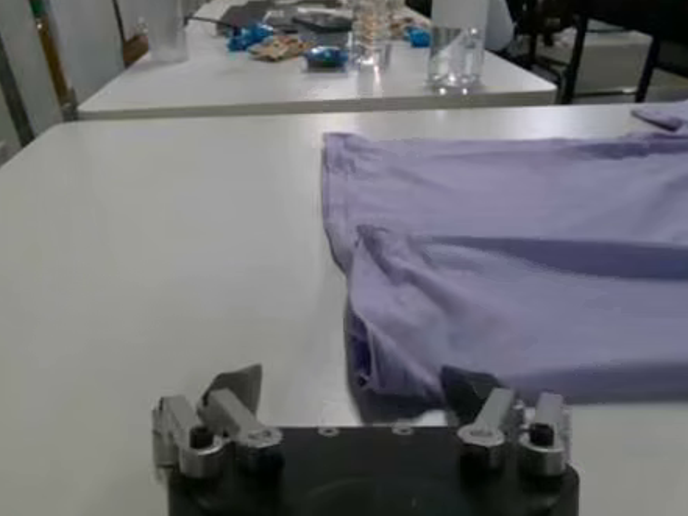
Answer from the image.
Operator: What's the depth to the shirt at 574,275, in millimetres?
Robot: In camera coordinates, the shirt at 574,275 has a depth of 303 millimetres.
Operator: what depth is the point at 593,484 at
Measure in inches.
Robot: The point at 593,484 sits 7.6 inches from the camera.
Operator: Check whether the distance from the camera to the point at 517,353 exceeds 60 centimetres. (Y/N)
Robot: N
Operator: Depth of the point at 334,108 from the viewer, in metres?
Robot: The depth of the point at 334,108 is 0.615 metres.
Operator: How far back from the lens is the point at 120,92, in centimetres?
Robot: From the lens, the point at 120,92 is about 65.2 centimetres away.
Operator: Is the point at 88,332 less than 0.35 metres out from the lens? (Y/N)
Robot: Y
